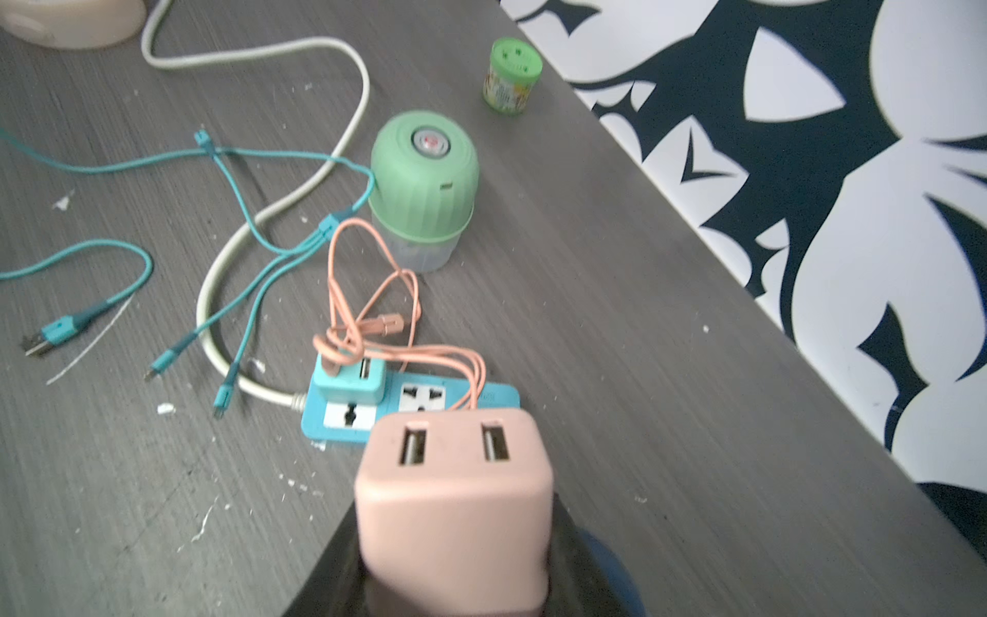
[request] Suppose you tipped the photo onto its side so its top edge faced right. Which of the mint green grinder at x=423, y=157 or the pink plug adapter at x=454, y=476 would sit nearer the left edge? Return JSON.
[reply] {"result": "the pink plug adapter"}
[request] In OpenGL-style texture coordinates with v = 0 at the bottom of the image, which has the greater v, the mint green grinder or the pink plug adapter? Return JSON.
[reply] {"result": "the mint green grinder"}
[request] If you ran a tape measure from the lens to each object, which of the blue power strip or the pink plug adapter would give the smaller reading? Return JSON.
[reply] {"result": "the pink plug adapter"}
